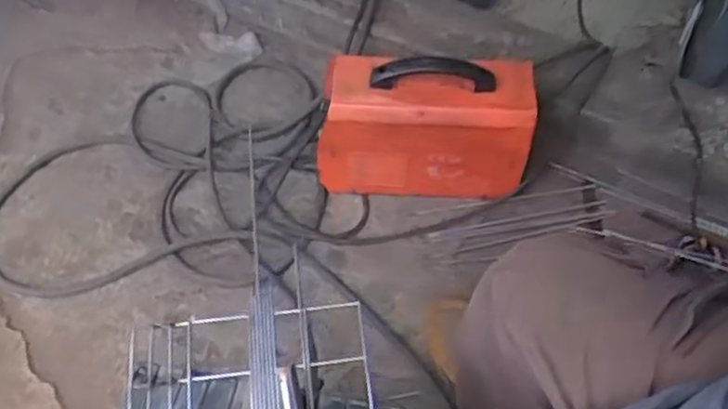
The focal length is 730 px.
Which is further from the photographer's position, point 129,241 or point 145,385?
point 129,241

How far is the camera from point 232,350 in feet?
3.609

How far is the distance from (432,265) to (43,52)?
90.3 cm

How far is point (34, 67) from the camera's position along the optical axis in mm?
1426

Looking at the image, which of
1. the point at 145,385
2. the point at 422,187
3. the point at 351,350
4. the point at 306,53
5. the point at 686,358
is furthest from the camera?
the point at 306,53

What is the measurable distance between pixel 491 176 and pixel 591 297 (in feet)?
2.051

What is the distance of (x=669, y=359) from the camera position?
1.727 ft

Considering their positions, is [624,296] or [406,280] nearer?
[624,296]

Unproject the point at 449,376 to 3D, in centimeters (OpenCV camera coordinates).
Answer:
(11.9, 23.9, 100.9)

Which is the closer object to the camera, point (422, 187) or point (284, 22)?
point (422, 187)

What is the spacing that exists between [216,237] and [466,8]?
60.5 cm

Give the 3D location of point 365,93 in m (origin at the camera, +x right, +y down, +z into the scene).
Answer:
(0.002, -0.166, 1.083)

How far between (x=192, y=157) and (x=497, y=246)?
551 mm

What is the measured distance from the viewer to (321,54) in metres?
1.387

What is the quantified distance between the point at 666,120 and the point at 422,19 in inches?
17.74

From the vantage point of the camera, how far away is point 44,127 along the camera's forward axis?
135.0 centimetres

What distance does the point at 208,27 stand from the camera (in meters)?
1.505

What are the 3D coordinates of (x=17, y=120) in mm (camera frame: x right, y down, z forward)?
(-638, -155, 1336)

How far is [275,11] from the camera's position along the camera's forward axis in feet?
4.566

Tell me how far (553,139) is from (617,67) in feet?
0.533

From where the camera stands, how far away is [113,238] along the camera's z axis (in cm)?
122.1

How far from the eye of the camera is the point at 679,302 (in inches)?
21.05

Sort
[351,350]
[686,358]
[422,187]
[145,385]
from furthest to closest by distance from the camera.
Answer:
[422,187] → [351,350] → [145,385] → [686,358]
